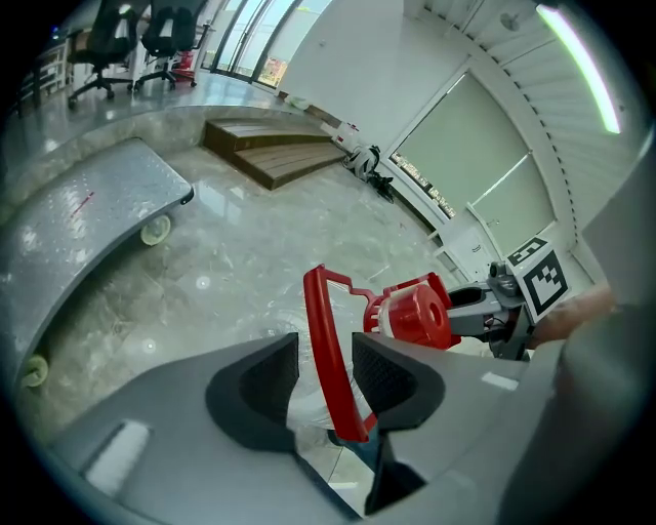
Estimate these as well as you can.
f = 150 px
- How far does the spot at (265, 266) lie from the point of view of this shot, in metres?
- 0.625 metres
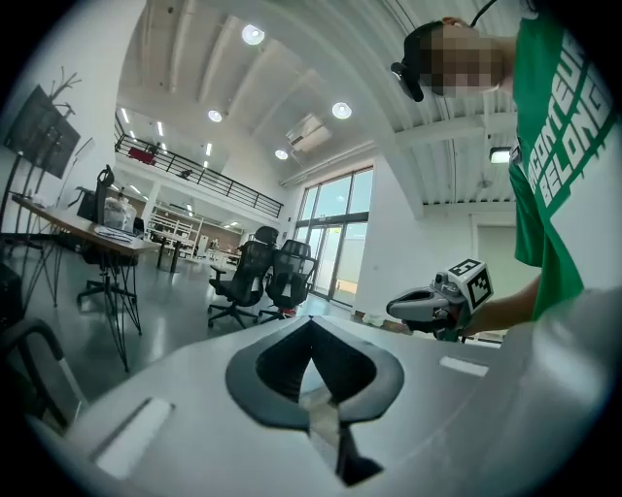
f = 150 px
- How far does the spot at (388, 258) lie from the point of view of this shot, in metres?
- 2.987 metres
